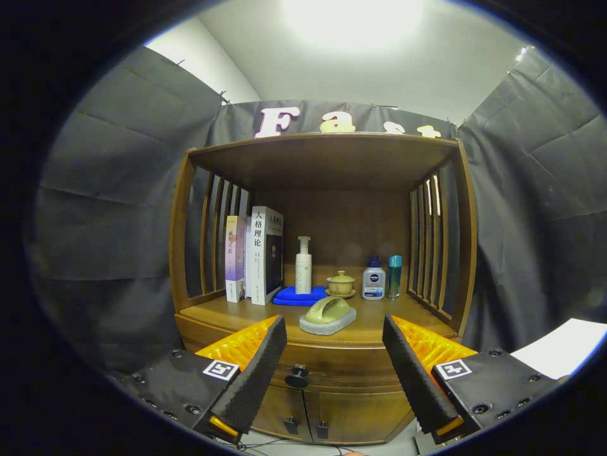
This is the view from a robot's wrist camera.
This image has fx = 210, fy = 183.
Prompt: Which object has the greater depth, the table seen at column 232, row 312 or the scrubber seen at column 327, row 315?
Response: The table

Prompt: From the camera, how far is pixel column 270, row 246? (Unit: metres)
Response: 0.521 m

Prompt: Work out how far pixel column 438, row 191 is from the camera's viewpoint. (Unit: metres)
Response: 0.388 m

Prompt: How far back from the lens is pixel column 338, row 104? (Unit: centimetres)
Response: 144.5 cm

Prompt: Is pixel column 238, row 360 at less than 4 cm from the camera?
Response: Nope

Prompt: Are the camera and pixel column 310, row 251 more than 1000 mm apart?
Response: Nope

